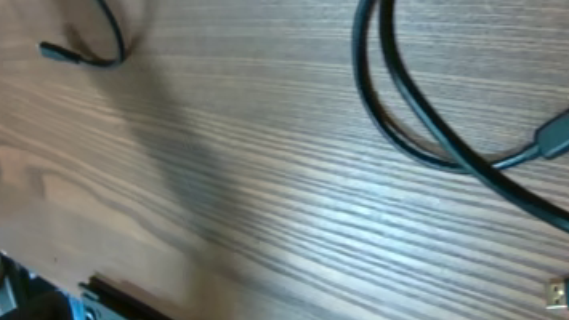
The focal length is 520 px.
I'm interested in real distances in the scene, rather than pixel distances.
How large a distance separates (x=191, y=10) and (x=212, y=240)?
18.8 cm

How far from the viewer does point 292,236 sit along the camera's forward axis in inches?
14.52

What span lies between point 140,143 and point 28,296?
1.008 metres

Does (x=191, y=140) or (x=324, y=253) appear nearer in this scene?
(x=324, y=253)

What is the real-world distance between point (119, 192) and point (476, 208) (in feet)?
1.190

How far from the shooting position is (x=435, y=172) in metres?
0.272

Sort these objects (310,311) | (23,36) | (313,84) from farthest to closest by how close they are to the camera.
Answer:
(23,36)
(310,311)
(313,84)

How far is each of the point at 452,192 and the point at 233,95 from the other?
164mm

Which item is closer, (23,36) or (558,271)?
(558,271)

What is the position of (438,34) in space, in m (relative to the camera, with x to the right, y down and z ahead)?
(0.075, -0.061, 0.243)

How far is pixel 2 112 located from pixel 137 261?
0.879 feet

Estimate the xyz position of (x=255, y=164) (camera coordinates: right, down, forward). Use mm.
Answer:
(-19, 2, 369)

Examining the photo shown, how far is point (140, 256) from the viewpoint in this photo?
1.759 feet

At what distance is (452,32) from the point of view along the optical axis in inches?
9.37

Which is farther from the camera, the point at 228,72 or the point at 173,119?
the point at 173,119

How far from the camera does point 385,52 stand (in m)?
0.162

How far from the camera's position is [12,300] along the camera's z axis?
4.147ft

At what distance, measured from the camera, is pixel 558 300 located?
0.245 metres

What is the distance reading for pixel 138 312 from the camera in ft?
1.818

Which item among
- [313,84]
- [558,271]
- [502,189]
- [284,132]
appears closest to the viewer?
[502,189]

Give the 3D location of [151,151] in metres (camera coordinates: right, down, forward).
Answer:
(-0.111, -0.008, 0.453)

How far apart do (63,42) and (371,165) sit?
0.334m

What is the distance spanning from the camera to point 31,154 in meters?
0.633
